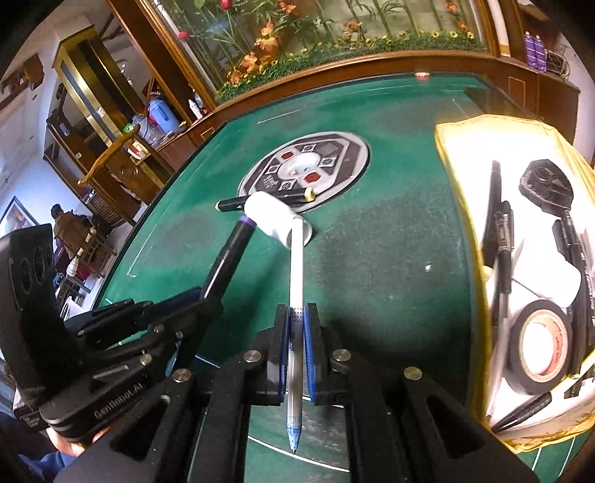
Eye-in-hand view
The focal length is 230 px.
Q: How far from the white pen at [296, 275] is the surface at [280, 70]?
A: 138.4 cm
Q: Depth of the surface at [200, 254] from the viewer?
A: 27.5 cm
Q: Q: distance between the yellow-lined box at [467, 206] and the surface at [387, 142]?
A: 18.2 cm
